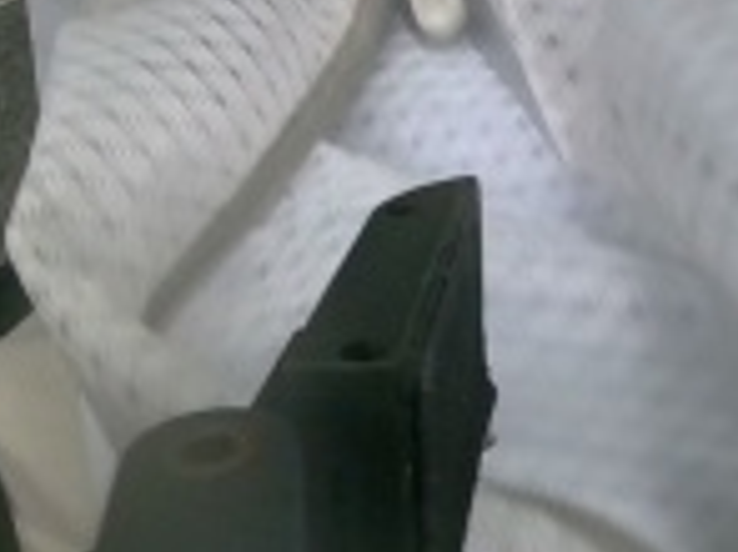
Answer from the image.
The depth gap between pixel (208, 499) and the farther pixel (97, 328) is 114 mm.
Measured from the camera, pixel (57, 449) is 334 mm away.
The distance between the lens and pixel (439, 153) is 201 mm.
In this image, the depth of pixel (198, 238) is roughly 196 mm.
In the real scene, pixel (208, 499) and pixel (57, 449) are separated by 281 mm, point to point.
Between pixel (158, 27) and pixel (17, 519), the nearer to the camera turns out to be pixel (158, 27).
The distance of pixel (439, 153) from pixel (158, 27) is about 61 mm.
